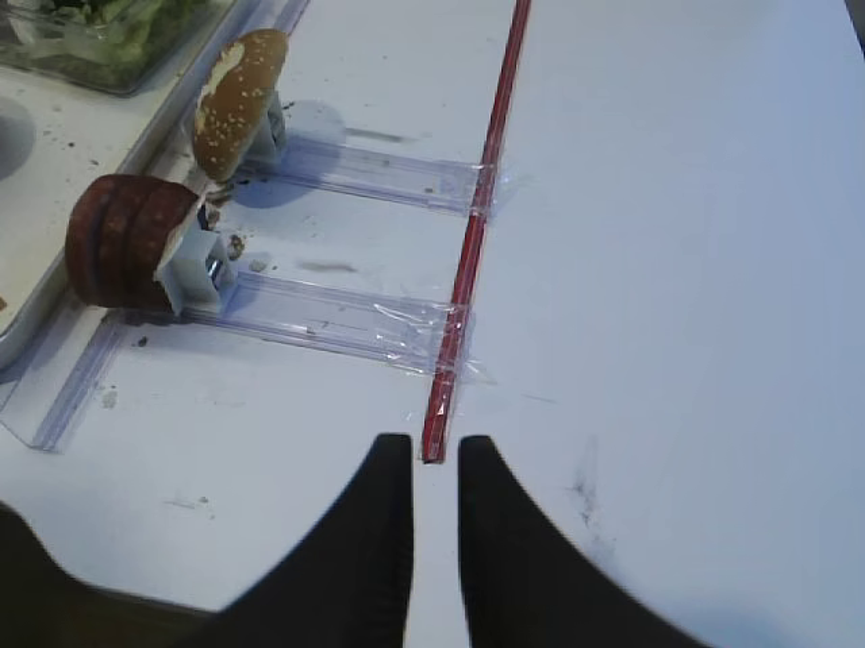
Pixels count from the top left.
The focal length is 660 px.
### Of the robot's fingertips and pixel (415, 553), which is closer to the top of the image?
the robot's fingertips

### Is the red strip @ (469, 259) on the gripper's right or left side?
right

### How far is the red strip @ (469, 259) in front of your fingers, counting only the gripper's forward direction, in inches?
9.9 inches

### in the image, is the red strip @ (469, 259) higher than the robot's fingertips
yes

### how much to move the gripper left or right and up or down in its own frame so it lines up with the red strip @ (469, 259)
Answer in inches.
right by 0.8 inches, down by 1.5 inches

